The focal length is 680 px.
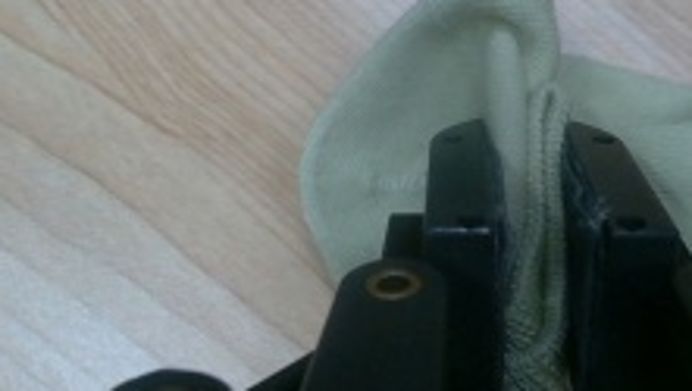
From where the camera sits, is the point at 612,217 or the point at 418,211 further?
the point at 418,211

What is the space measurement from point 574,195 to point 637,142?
19mm

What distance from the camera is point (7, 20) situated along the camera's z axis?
0.134 meters

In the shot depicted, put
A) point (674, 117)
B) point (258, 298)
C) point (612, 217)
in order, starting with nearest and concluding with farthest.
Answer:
point (612, 217)
point (674, 117)
point (258, 298)

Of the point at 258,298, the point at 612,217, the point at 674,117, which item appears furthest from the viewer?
the point at 258,298

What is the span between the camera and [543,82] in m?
0.095

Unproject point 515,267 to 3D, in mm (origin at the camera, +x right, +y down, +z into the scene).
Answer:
(22, 9, 88)

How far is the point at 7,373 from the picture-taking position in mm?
120

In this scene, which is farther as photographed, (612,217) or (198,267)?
(198,267)

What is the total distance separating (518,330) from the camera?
8.6 centimetres

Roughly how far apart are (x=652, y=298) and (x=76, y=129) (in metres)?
0.100

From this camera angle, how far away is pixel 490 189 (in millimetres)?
81

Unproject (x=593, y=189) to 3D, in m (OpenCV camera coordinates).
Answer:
(0.030, -0.001, 0.078)

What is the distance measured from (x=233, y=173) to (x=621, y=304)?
0.233ft

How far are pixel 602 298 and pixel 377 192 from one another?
37 millimetres

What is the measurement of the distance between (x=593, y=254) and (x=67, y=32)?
0.342 feet

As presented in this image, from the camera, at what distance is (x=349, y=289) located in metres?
0.073

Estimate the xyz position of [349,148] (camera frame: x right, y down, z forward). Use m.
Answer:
(0.001, -0.007, 0.099)

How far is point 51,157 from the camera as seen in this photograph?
12.7 centimetres

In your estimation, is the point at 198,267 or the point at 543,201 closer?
the point at 543,201

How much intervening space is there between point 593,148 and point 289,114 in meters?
0.056

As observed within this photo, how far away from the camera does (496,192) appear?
3.20 inches

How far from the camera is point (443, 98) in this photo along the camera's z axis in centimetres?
10.0
